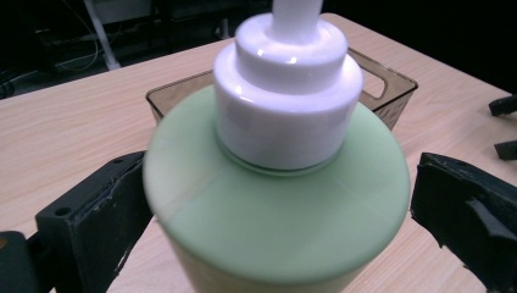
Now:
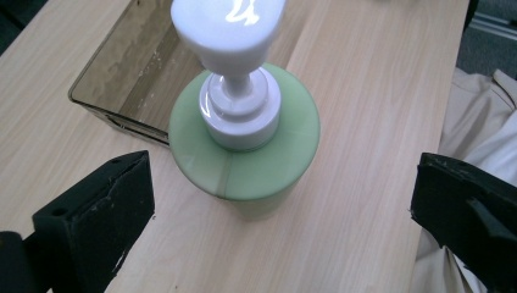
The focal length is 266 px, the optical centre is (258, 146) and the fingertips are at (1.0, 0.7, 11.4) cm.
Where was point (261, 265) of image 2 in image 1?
out of view
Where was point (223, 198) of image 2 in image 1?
[165, 229]
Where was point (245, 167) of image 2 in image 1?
[232, 194]
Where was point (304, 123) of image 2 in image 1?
[377, 192]
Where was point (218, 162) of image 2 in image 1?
[199, 166]
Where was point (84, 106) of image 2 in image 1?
[151, 107]
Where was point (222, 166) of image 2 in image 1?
[201, 175]
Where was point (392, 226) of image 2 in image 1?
out of view
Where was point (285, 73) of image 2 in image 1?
[371, 115]
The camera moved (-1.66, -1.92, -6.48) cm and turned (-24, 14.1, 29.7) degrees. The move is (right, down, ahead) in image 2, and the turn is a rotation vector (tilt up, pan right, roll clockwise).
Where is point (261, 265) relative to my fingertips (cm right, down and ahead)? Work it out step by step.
Match in image 1: out of view, so can't triangulate
Depth by eye: about 28.3 cm
Right of the camera = (x - centre x) * depth / focal length = (261 - 258) * 28.3 / 266 = 0.3 cm
Down from the camera = (y - centre y) * depth / focal length = (265 - 146) * 28.3 / 266 = 12.7 cm
Offset = (right, down, depth) - fingertips = (0.3, 12.7, 28.3) - (1.0, 0.7, 11.4) = (-0.7, 12.0, 16.9) cm
Would closing now pinch that exact spot? no
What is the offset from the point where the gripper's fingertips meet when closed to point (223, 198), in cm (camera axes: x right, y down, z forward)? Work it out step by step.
Match in image 1: (165, 229)
Lens distortion: small
Corrected for the turn = (165, 229) rotated by (24, -14.1, -29.7) degrees = (125, 175)
Shift in x = 125 - 223 = -98 px
Pixels from centre = 125 - 258 = -133 px
Depth = (focal length * move right - pixels from centre * move ahead) / shift = (266 * (-1.66) - (-133) * (-6.48)) / (-98) = (-441.56 - 861.84) / (-98) = -1303.4 / (-98) = 13.3 cm
Right of the camera = (x - centre x) * depth / focal length = (223 - 258) * 13.3 / 266 = -1.8 cm
Down from the camera = (y - centre y) * depth / focal length = (198 - 146) * 13.3 / 266 = 2.6 cm
Offset = (right, down, depth) - fingertips = (-1.8, 2.6, 13.3) - (1.0, 0.7, 11.4) = (-2.8, 1.9, 1.9) cm
Would closing now pinch that exact spot? no
